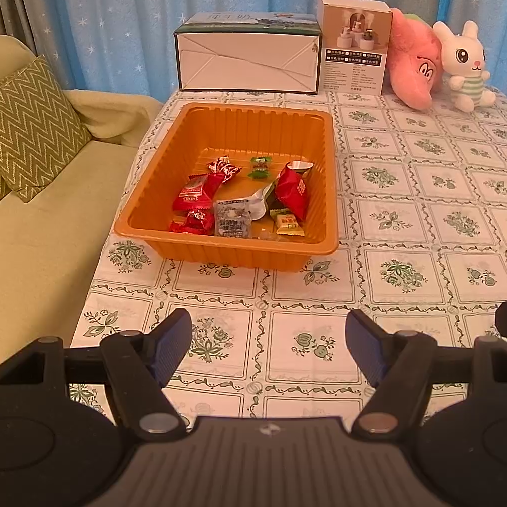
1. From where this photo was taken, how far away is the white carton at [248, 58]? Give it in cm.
About 65.2 centimetres.
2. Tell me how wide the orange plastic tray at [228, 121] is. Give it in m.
About 0.214 metres.
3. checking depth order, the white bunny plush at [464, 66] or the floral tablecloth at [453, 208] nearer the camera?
The floral tablecloth.
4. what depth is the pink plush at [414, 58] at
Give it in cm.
About 65.7 centimetres.
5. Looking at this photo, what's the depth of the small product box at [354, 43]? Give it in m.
About 0.637 metres.
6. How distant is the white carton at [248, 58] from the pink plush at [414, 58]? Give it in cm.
About 32.9 centimetres.
